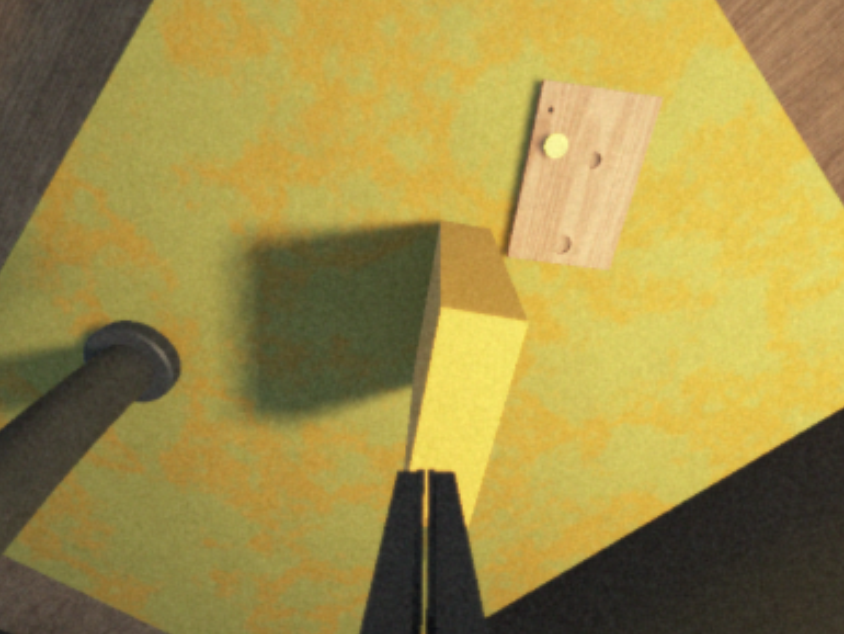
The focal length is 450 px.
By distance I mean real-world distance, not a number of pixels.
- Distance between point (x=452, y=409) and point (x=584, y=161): 9.9 in
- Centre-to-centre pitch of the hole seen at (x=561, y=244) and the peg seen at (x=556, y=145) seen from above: 3.4 in
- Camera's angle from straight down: 25°
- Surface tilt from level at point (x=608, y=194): 0°
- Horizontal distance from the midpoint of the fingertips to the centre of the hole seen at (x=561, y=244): 4.6 in
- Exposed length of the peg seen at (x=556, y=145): 0.3 in
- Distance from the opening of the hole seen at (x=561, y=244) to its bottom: 0.2 in
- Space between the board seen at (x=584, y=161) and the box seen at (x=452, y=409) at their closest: 0.7 in
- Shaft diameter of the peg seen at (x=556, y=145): 0.7 in
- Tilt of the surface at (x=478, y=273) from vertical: 0°
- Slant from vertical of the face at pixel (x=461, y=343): 90°
